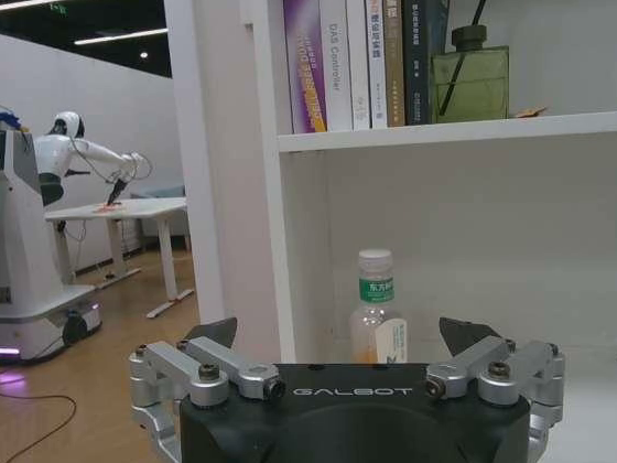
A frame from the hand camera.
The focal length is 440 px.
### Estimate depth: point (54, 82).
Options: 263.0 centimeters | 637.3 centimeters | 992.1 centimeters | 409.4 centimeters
409.4 centimeters

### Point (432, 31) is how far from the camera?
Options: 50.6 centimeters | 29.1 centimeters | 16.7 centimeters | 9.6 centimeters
50.6 centimeters

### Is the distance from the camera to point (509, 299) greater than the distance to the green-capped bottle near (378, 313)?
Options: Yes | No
Yes

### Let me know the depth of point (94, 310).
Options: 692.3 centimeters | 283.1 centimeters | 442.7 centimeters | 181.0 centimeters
283.1 centimeters

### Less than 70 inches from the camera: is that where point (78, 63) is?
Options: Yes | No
No

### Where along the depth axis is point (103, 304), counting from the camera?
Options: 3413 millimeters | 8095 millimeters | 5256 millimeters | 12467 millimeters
3413 millimeters

